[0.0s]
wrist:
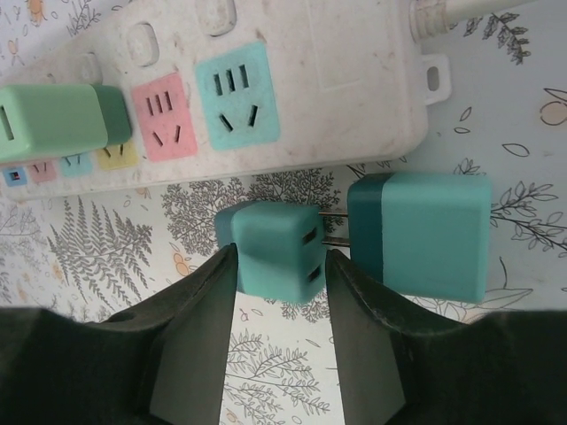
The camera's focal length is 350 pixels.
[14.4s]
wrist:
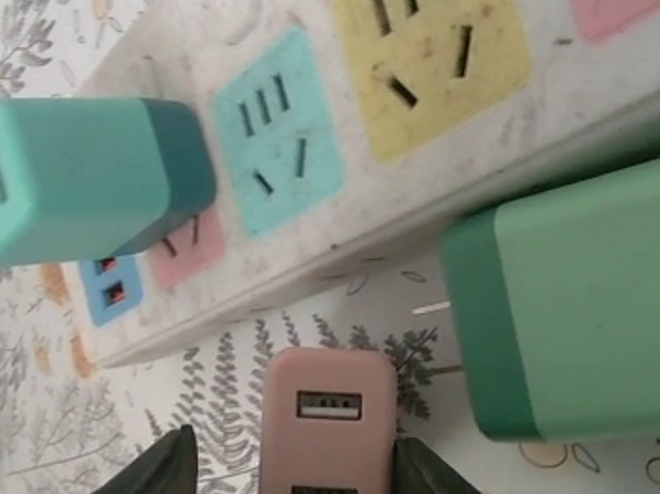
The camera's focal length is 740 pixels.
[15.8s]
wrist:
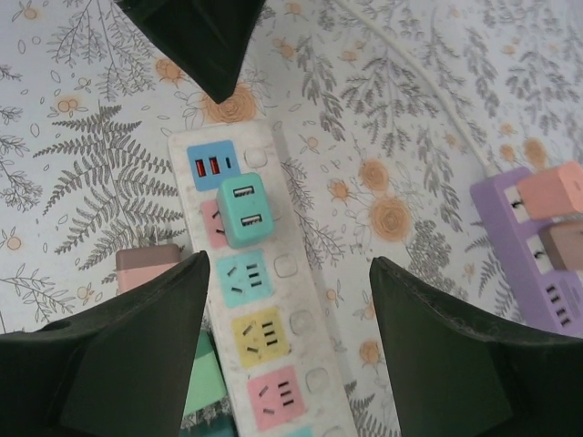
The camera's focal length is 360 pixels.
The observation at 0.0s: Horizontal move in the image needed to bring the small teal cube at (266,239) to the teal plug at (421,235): right.
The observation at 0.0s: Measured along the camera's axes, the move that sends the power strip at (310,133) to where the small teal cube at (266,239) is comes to 16 mm to the left, 38 mm down and 28 mm forward.
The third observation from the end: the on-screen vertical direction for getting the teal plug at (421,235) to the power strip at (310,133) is up
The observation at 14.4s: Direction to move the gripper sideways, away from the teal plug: right.
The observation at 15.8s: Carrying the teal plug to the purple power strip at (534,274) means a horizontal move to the right in the frame.
